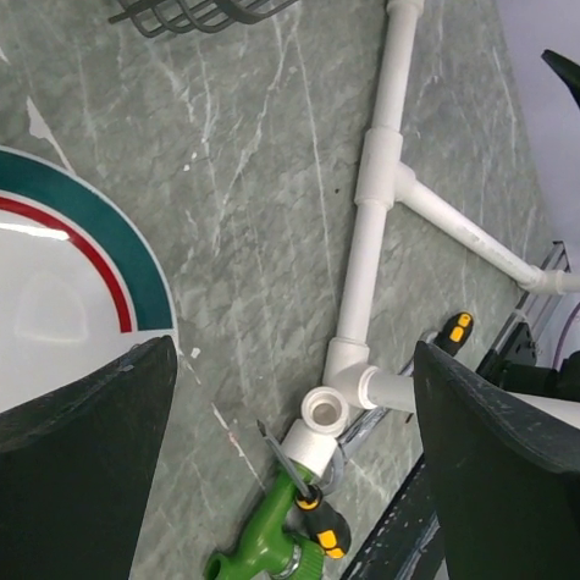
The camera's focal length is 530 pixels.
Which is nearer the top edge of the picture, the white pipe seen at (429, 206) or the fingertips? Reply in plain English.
The white pipe seen at (429, 206) is nearer the top of the picture than the fingertips.
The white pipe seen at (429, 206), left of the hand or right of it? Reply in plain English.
The white pipe seen at (429, 206)? right.
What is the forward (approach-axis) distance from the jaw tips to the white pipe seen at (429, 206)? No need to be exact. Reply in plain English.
Close to 30 centimetres.
